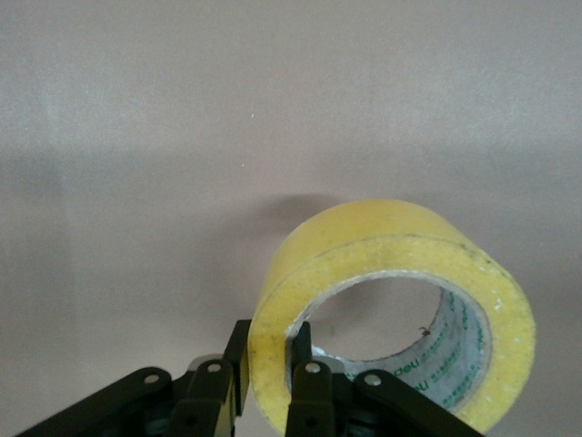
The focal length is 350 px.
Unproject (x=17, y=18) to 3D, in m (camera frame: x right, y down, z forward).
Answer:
(-0.161, -0.119, 0.206)

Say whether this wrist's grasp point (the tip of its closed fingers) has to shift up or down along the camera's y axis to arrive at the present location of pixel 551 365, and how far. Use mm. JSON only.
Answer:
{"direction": "down", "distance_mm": 47}

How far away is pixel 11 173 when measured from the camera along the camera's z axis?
225mm

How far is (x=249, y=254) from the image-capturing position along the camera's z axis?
24.1cm

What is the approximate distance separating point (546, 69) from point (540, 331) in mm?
183

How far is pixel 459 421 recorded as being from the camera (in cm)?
9.2

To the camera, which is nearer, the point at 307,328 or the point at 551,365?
the point at 307,328

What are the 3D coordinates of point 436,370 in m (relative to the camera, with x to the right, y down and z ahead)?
(0.066, 0.069, 0.163)

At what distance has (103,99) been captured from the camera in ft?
0.711

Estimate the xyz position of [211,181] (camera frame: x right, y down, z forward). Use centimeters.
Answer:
(-5.4, -2.6, 22.9)

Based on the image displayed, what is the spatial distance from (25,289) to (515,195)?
0.342 meters

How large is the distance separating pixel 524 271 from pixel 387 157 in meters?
0.130

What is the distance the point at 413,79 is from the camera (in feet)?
0.717

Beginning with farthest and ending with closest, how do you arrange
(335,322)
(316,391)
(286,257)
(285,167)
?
(335,322) → (285,167) → (286,257) → (316,391)

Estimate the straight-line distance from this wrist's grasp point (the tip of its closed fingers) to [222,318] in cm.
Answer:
9.6

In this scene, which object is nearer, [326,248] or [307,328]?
[326,248]

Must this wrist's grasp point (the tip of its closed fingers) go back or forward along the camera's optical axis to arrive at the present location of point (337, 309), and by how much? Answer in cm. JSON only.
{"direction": "forward", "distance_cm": 8.7}

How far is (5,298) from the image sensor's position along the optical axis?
0.244 meters

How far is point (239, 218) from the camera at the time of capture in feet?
0.772

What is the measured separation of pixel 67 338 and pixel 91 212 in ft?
0.316

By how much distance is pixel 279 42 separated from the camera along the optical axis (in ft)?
0.695

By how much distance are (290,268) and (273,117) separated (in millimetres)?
123

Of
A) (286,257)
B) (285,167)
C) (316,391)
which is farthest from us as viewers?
(285,167)

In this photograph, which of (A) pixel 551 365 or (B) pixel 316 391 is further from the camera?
(A) pixel 551 365

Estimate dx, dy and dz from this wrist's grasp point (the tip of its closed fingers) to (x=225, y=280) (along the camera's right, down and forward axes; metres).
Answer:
(-0.037, -0.022, 0.081)

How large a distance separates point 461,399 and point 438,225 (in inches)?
2.88

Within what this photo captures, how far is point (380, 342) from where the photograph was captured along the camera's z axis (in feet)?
0.847
